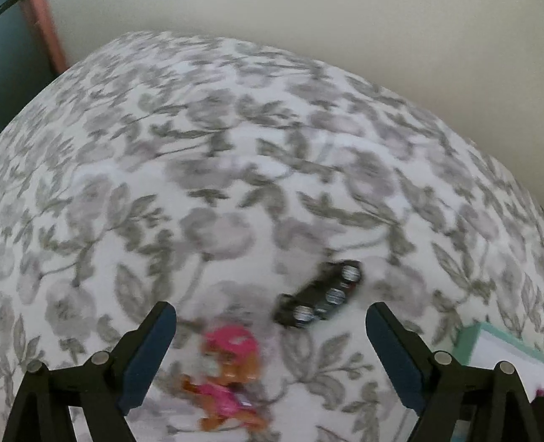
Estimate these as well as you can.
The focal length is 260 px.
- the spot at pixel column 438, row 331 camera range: 18.0 centimeters.
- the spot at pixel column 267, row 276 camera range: 20.3 centimeters.
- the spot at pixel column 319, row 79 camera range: 33.6 centimeters.
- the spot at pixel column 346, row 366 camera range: 17.0 centimeters.
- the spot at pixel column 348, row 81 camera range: 33.9 centimeters.
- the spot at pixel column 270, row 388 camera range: 16.2 centimeters.
